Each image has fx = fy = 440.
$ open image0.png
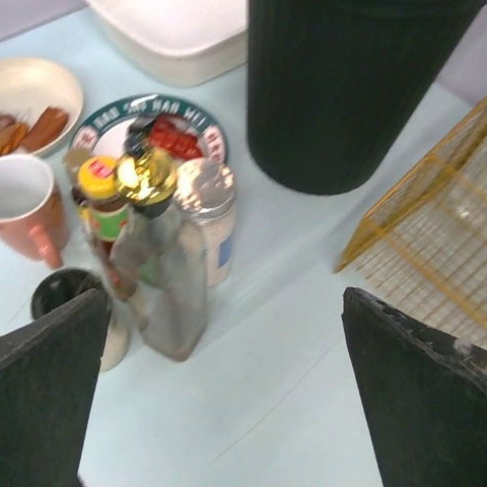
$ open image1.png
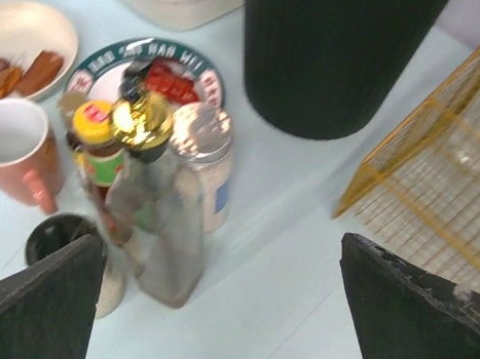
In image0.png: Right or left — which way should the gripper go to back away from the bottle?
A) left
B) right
B) right
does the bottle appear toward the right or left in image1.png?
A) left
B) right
A) left
